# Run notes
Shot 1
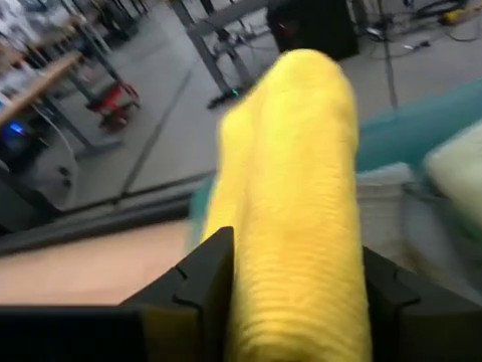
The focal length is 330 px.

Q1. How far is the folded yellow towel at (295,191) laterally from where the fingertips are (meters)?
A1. Right 0.003 m

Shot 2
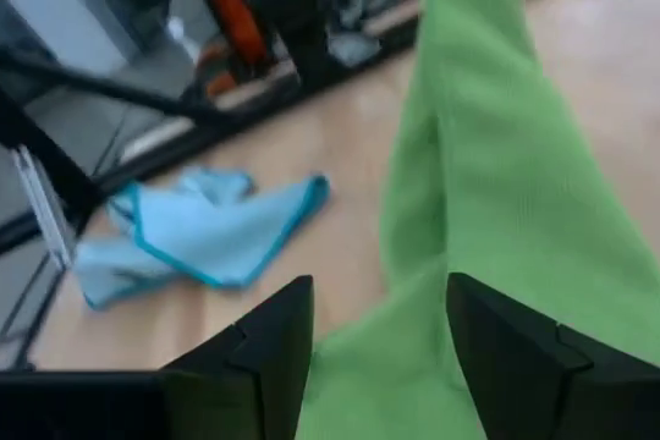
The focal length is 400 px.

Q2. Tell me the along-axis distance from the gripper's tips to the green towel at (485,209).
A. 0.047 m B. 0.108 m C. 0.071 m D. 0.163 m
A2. B

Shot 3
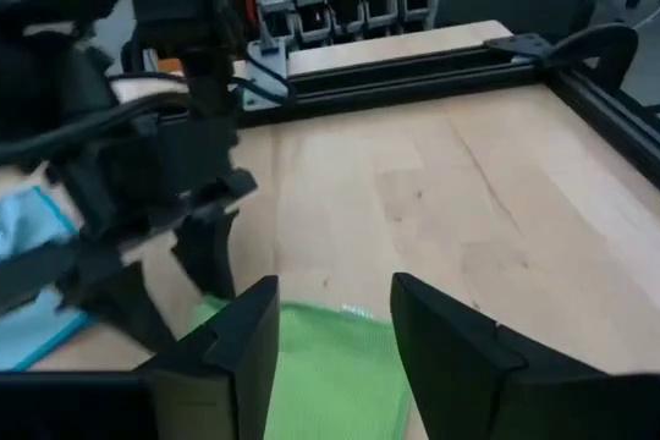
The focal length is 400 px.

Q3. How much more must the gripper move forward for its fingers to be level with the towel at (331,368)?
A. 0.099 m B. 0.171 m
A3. A

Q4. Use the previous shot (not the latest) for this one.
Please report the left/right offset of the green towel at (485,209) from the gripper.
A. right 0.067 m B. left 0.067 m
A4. A

